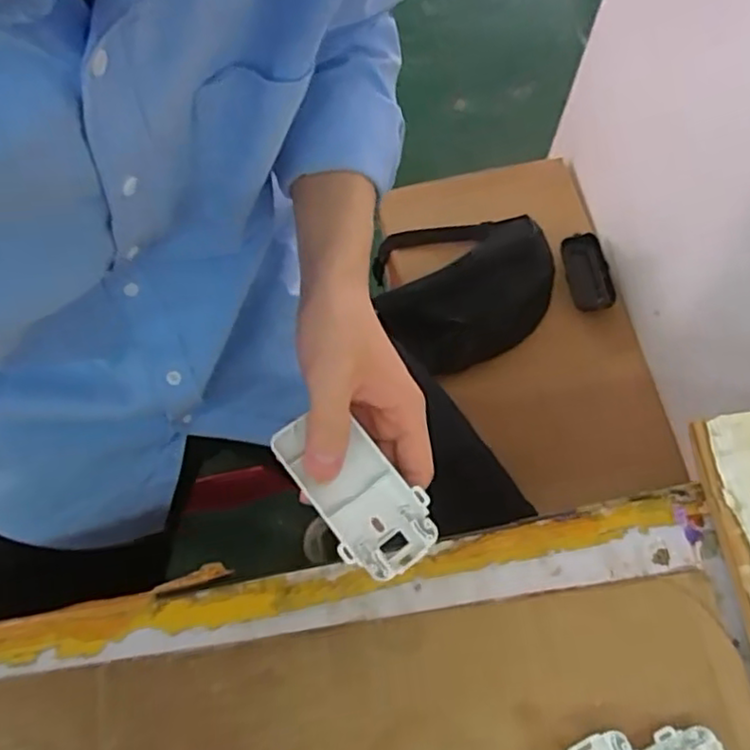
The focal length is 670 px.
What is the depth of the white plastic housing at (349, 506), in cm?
35.0
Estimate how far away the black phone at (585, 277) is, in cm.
91.0
